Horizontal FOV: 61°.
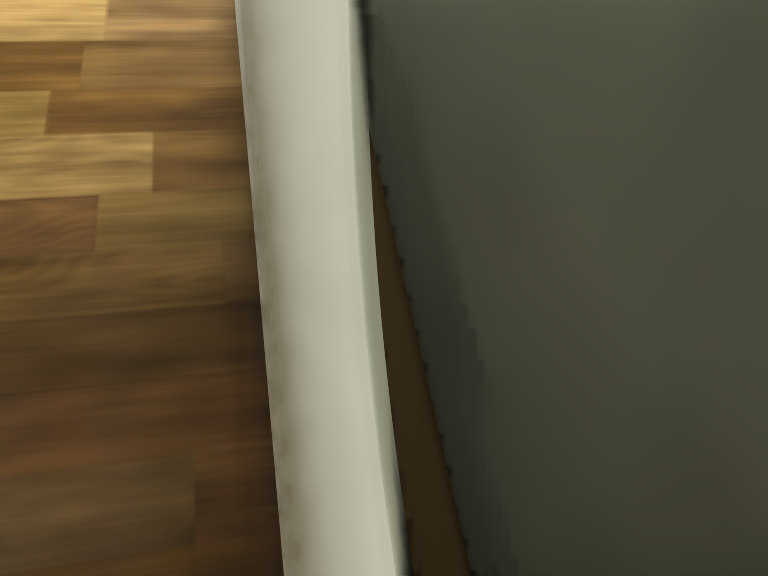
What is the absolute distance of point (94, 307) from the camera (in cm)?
66.1

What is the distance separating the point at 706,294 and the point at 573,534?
7.26 inches

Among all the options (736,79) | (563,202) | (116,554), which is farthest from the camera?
(116,554)

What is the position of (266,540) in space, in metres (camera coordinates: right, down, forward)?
(-0.102, 0.218, 0.558)

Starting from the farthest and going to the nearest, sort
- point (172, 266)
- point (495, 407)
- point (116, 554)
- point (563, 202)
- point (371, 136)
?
1. point (371, 136)
2. point (172, 266)
3. point (116, 554)
4. point (495, 407)
5. point (563, 202)

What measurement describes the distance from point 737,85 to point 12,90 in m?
0.857

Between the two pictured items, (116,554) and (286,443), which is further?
(116,554)

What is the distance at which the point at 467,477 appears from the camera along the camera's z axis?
0.552 meters

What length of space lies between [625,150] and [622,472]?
0.150 metres

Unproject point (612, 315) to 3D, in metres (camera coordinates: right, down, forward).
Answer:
(0.108, 0.013, 0.305)

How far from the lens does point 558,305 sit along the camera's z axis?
358 millimetres

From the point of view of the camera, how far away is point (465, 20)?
46.6cm

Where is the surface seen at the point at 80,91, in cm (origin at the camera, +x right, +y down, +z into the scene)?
(-38.9, -25.2, 82.8)

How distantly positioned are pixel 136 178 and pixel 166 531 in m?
0.410

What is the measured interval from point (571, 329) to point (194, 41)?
2.511 feet

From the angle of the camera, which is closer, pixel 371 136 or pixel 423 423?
pixel 423 423

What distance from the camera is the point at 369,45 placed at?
809 mm

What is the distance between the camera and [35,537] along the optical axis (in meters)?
0.538

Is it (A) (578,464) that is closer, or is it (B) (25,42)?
(A) (578,464)

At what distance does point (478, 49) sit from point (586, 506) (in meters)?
0.302

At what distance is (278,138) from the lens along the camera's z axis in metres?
0.061

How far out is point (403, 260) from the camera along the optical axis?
2.366ft

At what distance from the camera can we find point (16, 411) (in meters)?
0.594
